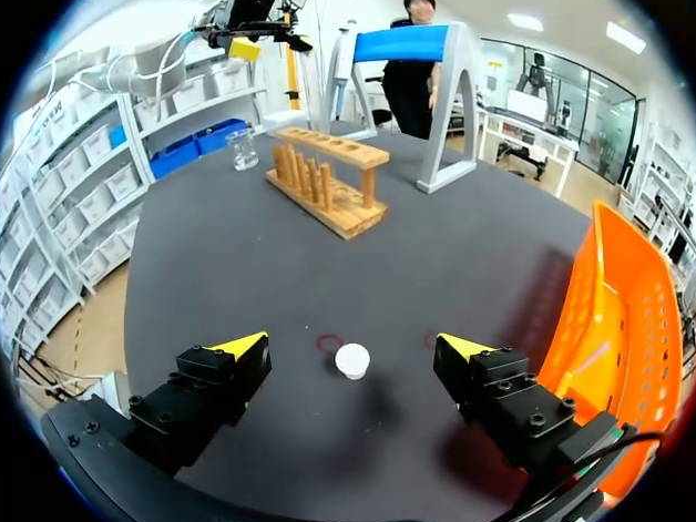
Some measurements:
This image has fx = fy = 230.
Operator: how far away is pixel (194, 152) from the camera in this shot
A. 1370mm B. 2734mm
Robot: A
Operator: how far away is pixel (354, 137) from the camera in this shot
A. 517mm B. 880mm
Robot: A
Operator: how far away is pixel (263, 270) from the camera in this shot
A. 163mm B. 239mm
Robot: B
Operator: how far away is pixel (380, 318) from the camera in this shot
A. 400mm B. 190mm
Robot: B
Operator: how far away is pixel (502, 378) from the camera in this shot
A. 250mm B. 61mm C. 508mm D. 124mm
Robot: B
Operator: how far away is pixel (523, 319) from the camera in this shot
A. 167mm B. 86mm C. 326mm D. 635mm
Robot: A
